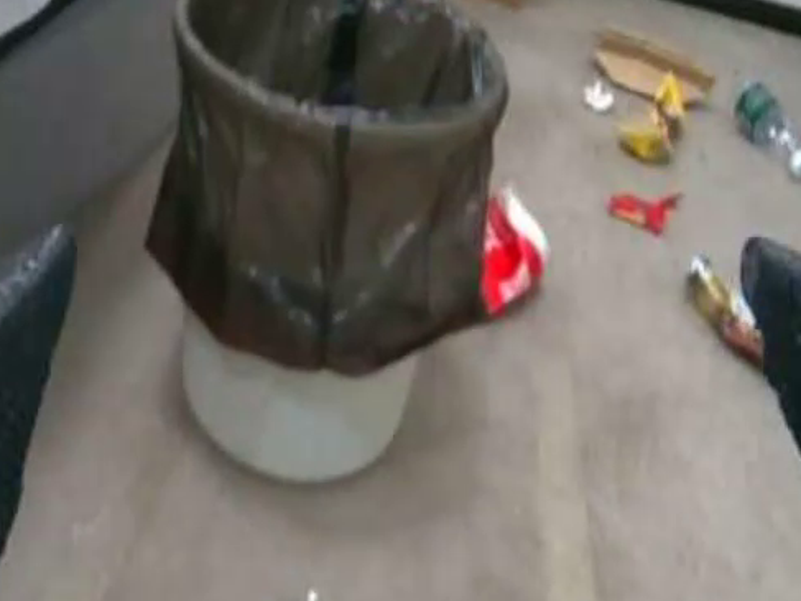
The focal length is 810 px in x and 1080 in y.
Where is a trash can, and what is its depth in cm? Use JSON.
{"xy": [316, 226], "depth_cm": 52.6}
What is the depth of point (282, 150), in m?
0.509
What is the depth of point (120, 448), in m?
0.640
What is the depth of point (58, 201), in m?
0.827
